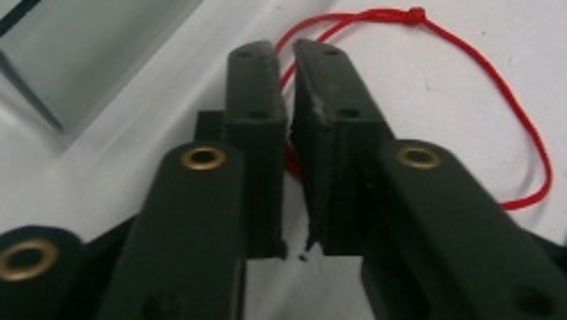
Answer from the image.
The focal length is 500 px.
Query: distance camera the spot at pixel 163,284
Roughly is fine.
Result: approx. 2 in
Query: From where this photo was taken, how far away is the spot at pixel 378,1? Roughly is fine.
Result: approx. 5 in
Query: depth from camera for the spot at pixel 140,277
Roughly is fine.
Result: approx. 2 in
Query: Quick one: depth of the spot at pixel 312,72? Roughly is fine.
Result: approx. 4 in
